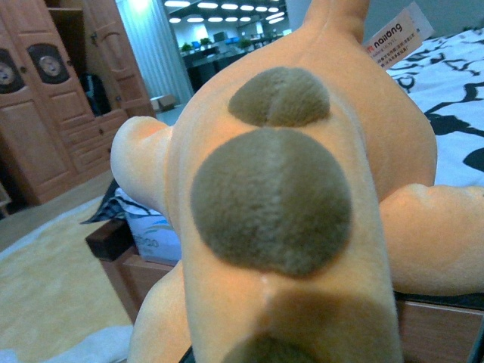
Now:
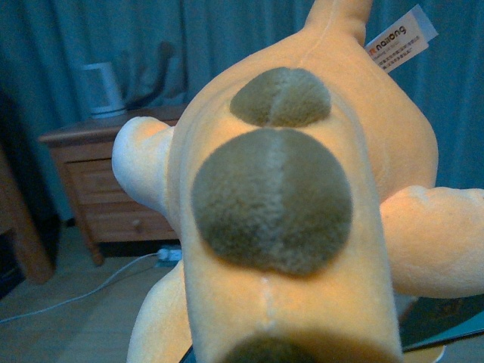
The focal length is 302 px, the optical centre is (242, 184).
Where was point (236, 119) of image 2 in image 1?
moved
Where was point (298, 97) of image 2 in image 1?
moved
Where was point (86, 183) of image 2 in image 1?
hidden
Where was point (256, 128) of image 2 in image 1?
moved
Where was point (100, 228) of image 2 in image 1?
hidden
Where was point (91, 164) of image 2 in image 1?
hidden
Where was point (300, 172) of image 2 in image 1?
moved
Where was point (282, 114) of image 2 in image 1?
moved
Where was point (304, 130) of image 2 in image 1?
moved
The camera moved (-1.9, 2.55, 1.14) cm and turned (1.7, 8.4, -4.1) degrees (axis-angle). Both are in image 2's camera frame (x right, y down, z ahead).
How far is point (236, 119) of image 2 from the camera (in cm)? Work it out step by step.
Match in image 1: it moved, so can't triangulate
Depth ≈ 6.6 cm
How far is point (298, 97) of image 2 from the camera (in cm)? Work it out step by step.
Match in image 1: it moved, so can't triangulate
Depth ≈ 6.3 cm
